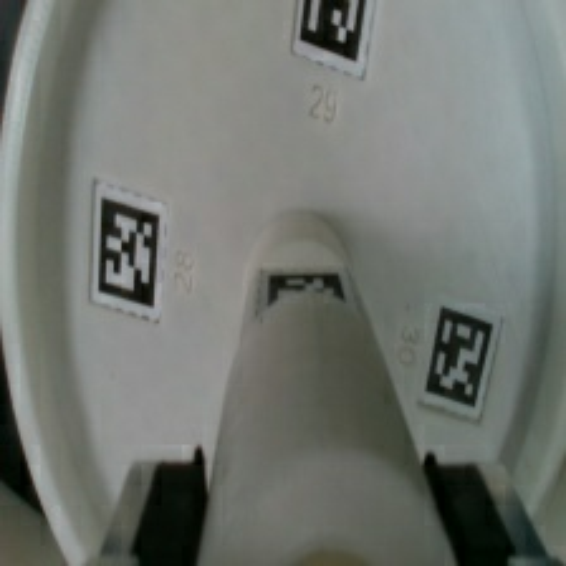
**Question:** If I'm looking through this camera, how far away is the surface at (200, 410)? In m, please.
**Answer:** That's 0.16 m.

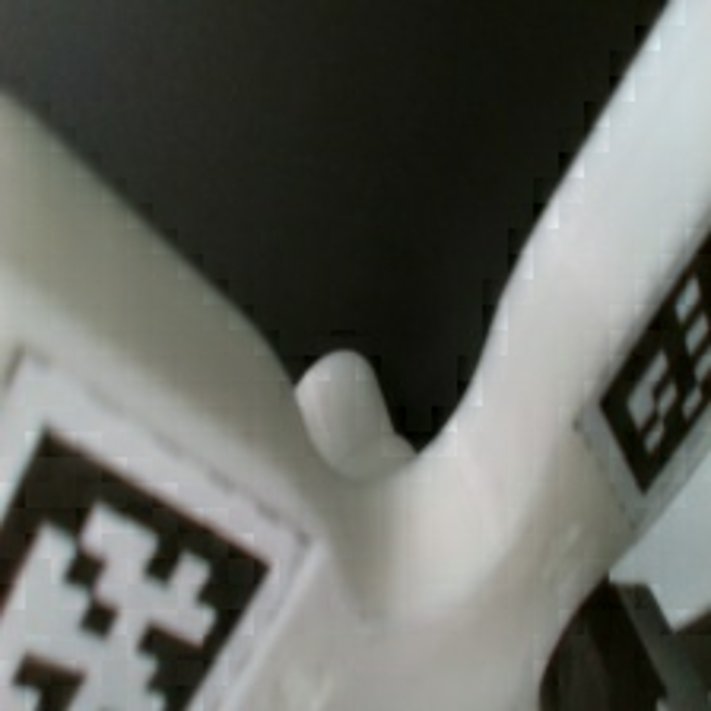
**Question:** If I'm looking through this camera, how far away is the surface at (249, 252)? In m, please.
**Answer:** That's 0.10 m.

